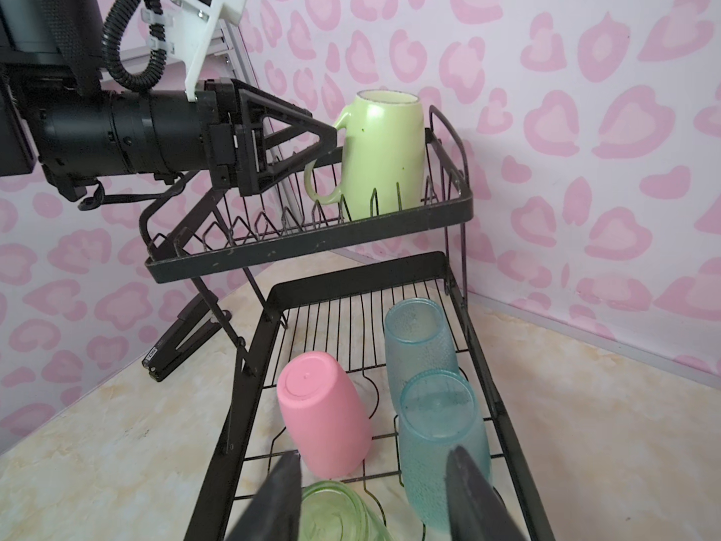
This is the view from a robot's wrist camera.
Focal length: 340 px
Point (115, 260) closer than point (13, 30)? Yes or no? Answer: no
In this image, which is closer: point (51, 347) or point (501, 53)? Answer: point (501, 53)
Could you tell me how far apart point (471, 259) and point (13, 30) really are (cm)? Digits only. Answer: 51.0
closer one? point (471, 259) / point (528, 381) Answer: point (528, 381)
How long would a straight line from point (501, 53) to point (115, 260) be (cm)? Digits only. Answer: 67.4
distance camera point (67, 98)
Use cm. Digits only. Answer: 23.4
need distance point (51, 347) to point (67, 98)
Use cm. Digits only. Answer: 52.5
